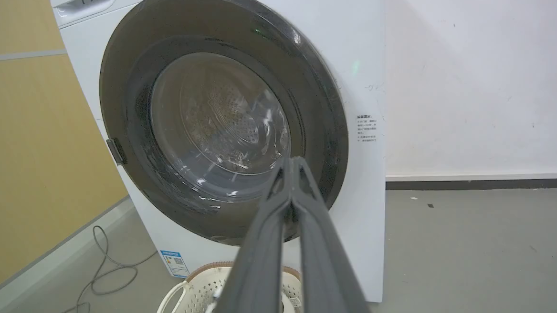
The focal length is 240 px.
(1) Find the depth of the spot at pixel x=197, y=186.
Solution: 54.4cm.
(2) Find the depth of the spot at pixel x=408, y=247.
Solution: 70.9cm.
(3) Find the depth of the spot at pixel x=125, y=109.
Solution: 47.0cm.
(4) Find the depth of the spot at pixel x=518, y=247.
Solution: 62.6cm.
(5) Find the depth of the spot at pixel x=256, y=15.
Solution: 30.5cm.
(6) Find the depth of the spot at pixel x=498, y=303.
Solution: 51.3cm.
